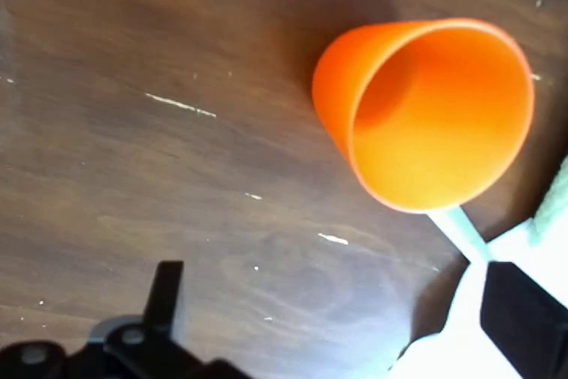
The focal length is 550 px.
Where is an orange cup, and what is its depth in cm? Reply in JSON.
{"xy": [441, 116], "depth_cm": 27.4}
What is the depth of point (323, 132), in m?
0.300
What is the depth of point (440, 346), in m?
0.376
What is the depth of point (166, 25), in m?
0.263
